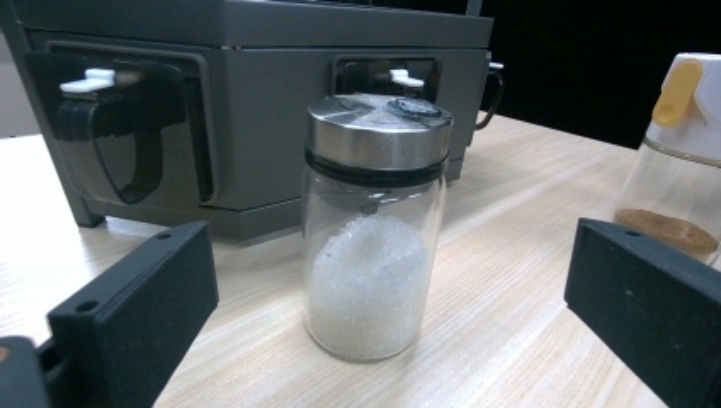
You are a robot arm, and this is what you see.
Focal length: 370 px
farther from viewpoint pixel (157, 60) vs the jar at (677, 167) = The jar at (677, 167).
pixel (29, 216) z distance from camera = 0.25 metres.
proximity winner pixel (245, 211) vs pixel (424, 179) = Pixel (424, 179).
